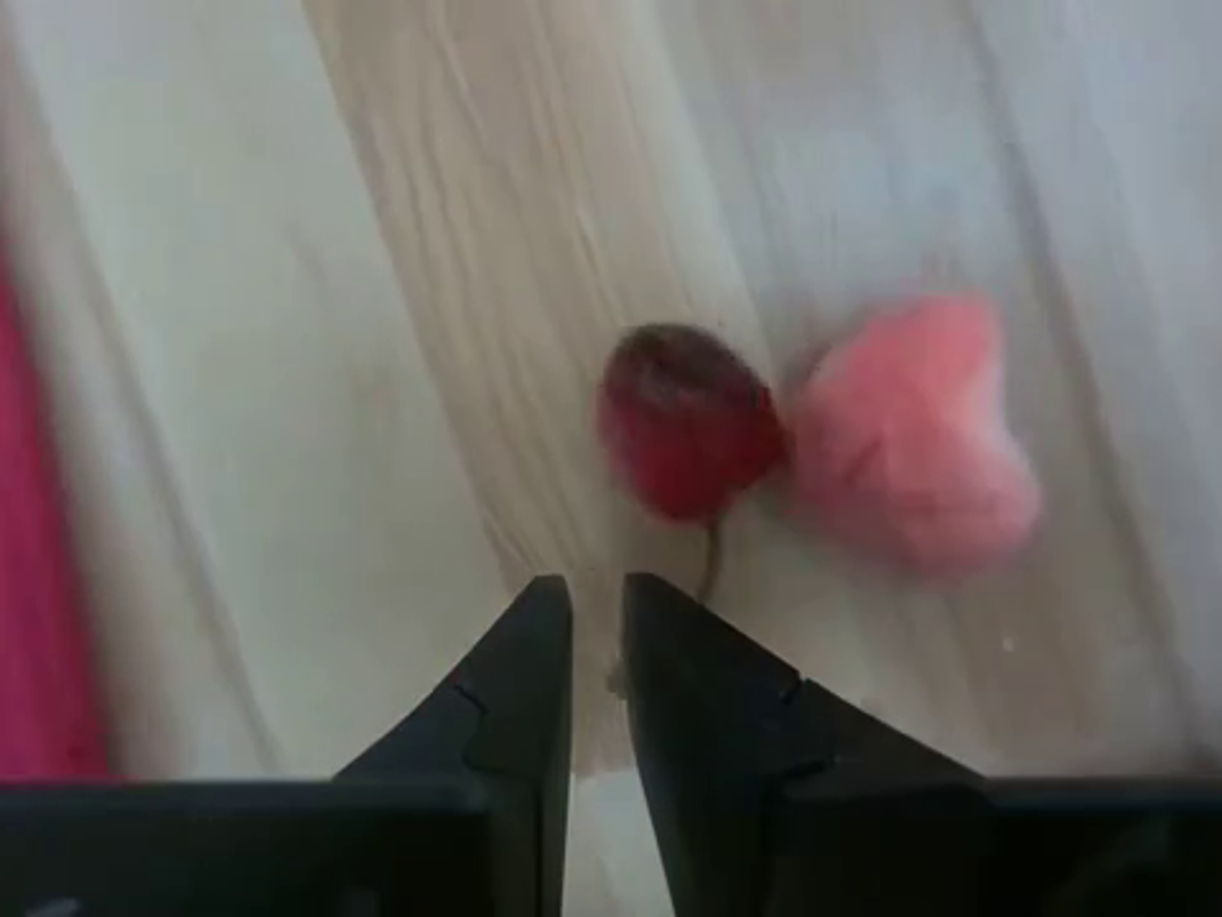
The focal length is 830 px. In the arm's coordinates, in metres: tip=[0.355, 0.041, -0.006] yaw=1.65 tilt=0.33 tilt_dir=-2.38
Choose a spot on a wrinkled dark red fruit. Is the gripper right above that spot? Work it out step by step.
Wrinkled dark red fruit: pixel (693, 434)
Where the gripper would land: (600, 592)
Gap right in the image ≈ 0.013 m
Gap up in the image ≈ 0.023 m
Image right, in the arm's axes = (cos(yaw), sin(yaw)) = (cos(1.65), sin(1.65)) = (-0.079, 0.997)
Image up, in the arm's axes = (-sin(yaw), cos(yaw)) = (-0.997, -0.079)
Move = gap right × image right + gap up × image up = 0.013 × (-0.079, 0.997) + 0.023 × (-0.997, -0.079) = (-0.024, 0.011) m
Target = tip + move = (0.355, 0.041) + (-0.024, 0.011) = (0.331, 0.052) m
Distance to move = √((-0.024)² + 0.011²) = 0.026 m
Lined up (within 0.02 m)? 0.026 ≥ 0.02, so no
